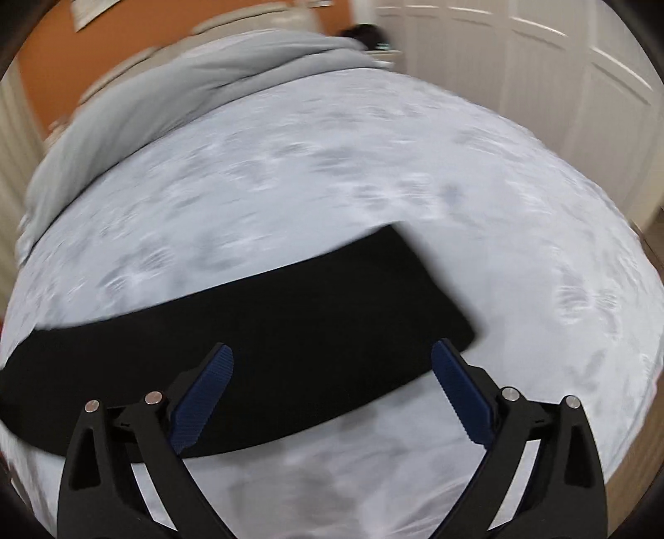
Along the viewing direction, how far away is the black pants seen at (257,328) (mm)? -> 199
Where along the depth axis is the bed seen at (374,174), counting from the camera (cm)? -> 30.4
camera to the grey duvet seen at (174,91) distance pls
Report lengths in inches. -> 21.3
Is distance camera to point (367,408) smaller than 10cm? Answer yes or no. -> no
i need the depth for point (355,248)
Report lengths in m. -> 0.238
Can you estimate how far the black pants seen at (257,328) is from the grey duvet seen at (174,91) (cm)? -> 81.4
